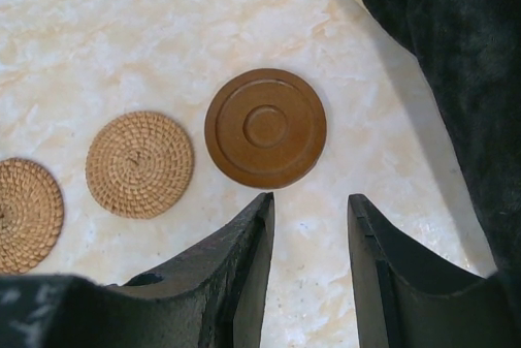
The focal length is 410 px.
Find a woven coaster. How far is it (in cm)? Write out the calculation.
Location: (138, 168)
Opposite edges: (115, 213), (164, 116)
Apparent span = sqrt((164 - 115)**2 + (213 - 116)**2) = 109 px
Real span ~ 9.6 cm
Distance from the camera = focal length * real span / apparent span = 410 * 9.6 / 109 = 36.1 cm
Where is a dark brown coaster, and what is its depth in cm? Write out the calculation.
Location: (264, 128)
Opposite edges: (205, 129), (325, 129)
Apparent span = 325 - 205 = 120 px
Real span ~ 10.7 cm
Distance from the camera = focal length * real span / apparent span = 410 * 10.7 / 120 = 36.6 cm
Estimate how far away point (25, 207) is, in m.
0.359
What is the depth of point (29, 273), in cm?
34.9
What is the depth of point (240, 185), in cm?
35.9
